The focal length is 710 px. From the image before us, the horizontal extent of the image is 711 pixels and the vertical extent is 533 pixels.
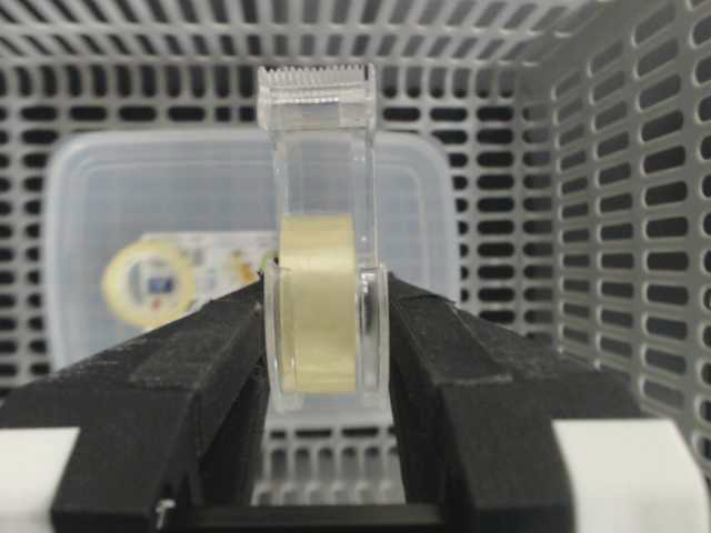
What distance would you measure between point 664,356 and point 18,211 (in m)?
0.38

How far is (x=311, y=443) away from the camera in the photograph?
17.43 inches

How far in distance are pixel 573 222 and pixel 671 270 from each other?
8.8 cm

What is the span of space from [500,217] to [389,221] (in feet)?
0.38

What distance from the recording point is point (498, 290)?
1.498 feet

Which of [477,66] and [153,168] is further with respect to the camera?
[477,66]

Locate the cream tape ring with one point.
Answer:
(317, 302)

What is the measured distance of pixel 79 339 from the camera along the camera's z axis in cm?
35.4

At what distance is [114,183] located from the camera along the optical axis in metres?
0.35

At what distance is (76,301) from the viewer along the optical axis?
1.156 ft

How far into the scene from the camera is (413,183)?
36.5cm

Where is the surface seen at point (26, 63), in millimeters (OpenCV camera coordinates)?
(-188, -118, 419)

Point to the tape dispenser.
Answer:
(320,239)

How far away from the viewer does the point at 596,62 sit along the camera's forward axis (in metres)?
0.39

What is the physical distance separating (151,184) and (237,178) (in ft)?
0.14

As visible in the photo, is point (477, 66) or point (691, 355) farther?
point (477, 66)

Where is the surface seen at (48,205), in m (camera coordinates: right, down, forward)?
(-0.146, -0.028, 0.350)

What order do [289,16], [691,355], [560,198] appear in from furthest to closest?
[560,198] > [289,16] > [691,355]

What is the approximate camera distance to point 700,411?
0.31 metres
